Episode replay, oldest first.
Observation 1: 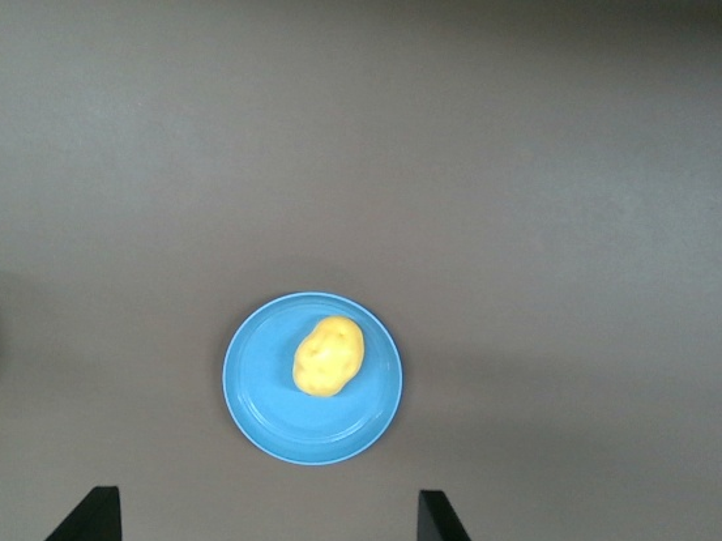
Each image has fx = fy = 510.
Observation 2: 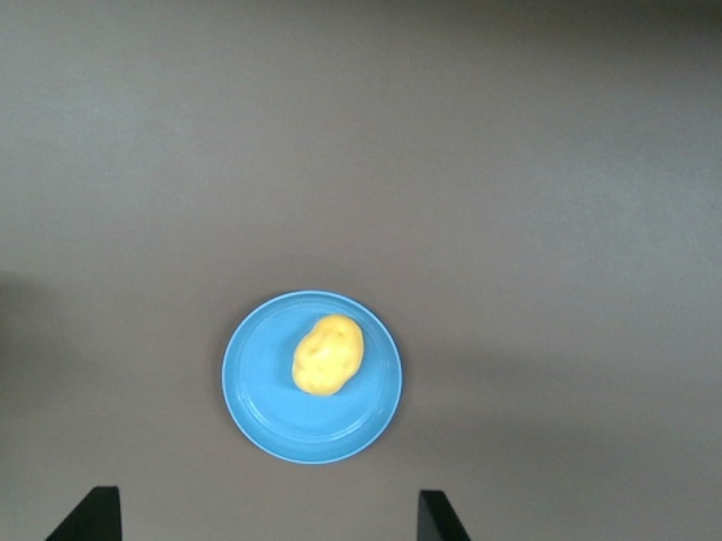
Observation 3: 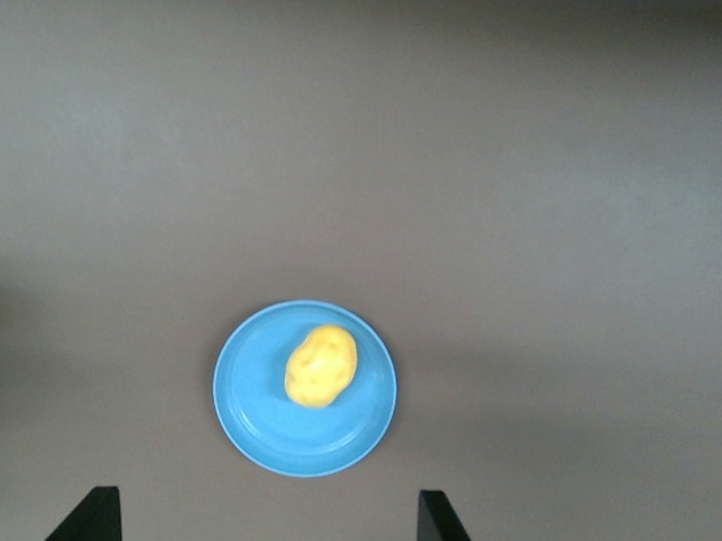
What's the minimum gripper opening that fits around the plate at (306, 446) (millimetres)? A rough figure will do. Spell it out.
Two hundred millimetres.
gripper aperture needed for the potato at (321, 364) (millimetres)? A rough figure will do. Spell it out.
Sixty-five millimetres.
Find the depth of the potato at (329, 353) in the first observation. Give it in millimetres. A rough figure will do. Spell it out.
Five hundred twenty-five millimetres.
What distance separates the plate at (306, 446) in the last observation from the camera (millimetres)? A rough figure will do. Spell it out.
Five hundred seventy millimetres.
